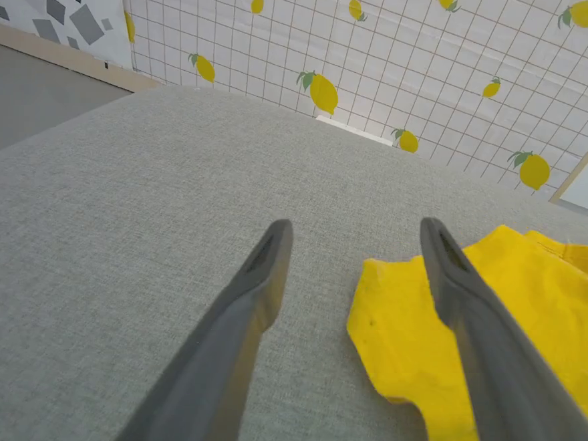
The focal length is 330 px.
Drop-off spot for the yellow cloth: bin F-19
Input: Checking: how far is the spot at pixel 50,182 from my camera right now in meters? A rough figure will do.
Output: ~0.23m
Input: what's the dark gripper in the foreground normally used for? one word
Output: Grasping
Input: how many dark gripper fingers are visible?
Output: There are two dark gripper fingers visible.
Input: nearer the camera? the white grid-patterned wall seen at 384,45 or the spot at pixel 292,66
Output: The white grid-patterned wall seen at 384,45
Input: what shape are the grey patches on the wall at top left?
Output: Tilted squares, like diamonds
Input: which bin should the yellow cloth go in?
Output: The yellow cloth should go in bin F-19.
